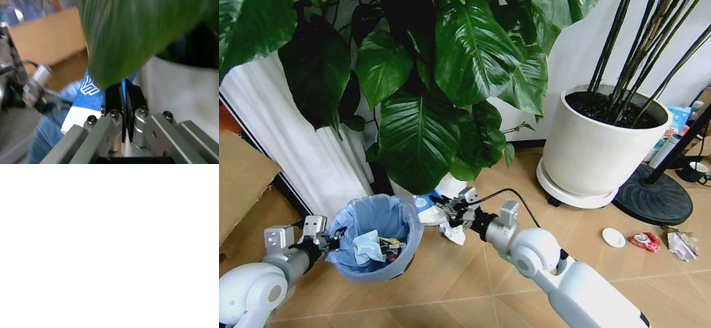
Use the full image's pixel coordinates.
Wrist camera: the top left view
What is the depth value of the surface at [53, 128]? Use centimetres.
About 31.6 cm from the camera.
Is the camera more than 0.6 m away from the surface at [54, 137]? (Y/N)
N
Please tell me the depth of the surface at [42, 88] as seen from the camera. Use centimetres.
Close to 31.1 cm.
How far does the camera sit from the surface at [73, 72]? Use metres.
It's about 0.695 m away.
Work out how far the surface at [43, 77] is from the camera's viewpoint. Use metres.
0.311 m from the camera.
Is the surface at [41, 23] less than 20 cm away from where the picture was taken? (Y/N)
N
